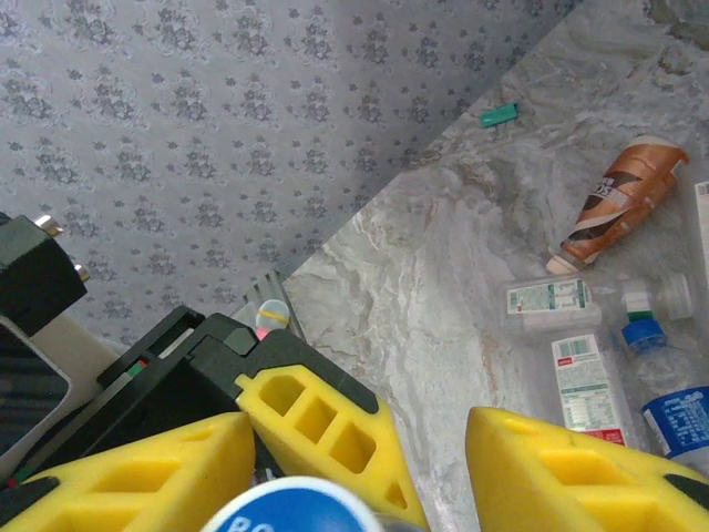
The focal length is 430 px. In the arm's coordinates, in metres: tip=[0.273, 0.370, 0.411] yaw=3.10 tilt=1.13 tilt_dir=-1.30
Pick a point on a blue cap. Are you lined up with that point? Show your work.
Blue cap: pixel (644, 335)
Going straight down, the gripper lands at: (613, 520)
Error right in the picture ≈ 0.073 m
Error up in the picture ≈ 0.135 m
Picture right, in the arm's axes = (cos(yaw), sin(yaw)) = (cos(3.10), sin(3.10)) = (-0.999, 0.042)
Picture up, in the arm's axes = (-sin(yaw), cos(yaw)) = (-0.042, -0.999)
Move = error right * picture right + error up * picture up = 0.073 * (-0.999, 0.042) + 0.135 * (-0.042, -0.999) = (-0.079, -0.132) m
New position = tip + move = (0.273, 0.370) + (-0.079, -0.132) = (0.194, 0.238) m
Length of the move = sqrt((-0.079)^2 + (-0.132)^2) = 0.154 m
Lined up (within 0.02 m)? 0.154 >= 0.02, so no
